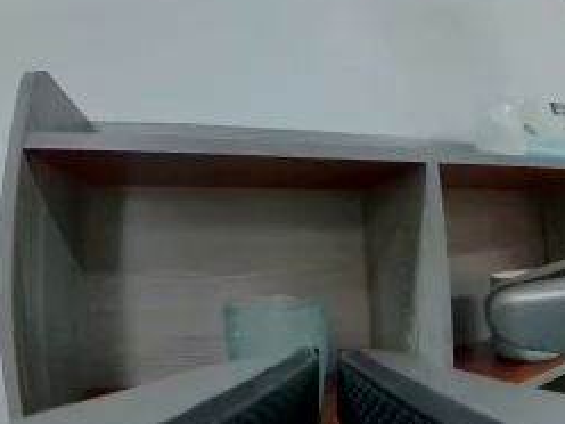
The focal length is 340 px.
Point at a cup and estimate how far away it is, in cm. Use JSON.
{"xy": [276, 331], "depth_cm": 20.7}
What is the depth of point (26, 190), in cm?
18.6
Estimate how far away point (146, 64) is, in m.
0.350
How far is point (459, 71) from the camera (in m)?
0.491
